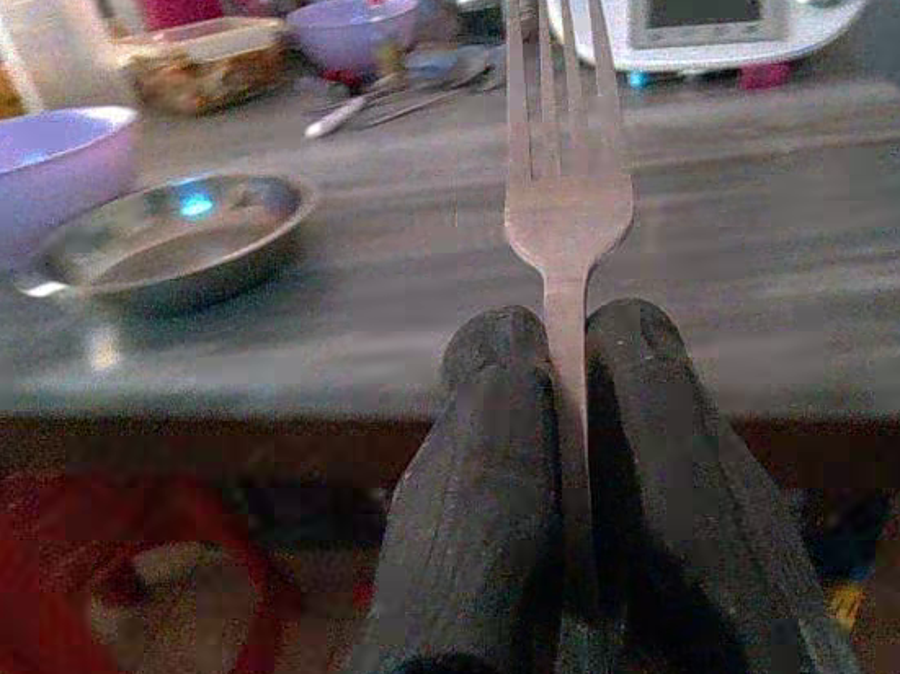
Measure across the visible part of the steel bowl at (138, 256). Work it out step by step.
Actual span ≈ 13.4 cm
Edge pixels: (17, 284), (305, 218)
Span in the image = √((305 − 17)² + (284 − 218)²) = 295 px
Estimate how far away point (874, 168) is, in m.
0.38
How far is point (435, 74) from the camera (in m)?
0.66
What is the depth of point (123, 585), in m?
0.98
